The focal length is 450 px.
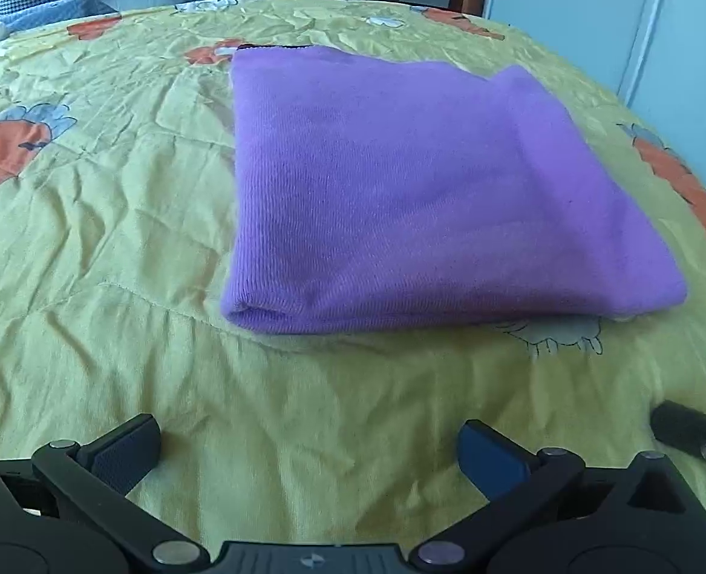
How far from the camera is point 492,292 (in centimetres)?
17.2

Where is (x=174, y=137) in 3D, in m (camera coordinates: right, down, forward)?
(-0.115, -0.101, 0.270)

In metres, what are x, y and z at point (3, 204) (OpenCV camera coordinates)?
(-0.209, -0.055, 0.210)

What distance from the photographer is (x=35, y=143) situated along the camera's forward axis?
26.1cm

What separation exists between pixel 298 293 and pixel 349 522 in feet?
0.260

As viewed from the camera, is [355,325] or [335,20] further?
[335,20]

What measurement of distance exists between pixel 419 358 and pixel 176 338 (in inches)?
3.63

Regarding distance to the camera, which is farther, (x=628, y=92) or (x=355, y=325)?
(x=628, y=92)

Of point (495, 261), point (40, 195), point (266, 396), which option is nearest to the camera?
point (266, 396)

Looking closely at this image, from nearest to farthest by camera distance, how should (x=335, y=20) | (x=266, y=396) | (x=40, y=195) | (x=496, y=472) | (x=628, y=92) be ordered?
(x=496, y=472), (x=266, y=396), (x=40, y=195), (x=335, y=20), (x=628, y=92)

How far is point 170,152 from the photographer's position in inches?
10.07

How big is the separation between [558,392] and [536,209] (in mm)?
99

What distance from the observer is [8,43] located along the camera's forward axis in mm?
493

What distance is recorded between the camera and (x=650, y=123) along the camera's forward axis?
70.4cm

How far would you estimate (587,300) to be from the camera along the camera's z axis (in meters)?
0.181

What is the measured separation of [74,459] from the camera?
8.3cm

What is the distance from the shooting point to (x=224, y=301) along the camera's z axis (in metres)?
0.155

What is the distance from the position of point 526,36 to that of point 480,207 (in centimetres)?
62.4

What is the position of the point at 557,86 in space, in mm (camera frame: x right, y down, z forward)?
(243, -236, 453)

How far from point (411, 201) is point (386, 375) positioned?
0.086m

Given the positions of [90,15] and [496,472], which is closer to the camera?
[496,472]

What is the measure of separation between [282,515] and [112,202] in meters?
0.185

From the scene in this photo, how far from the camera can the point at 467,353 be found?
0.171 meters
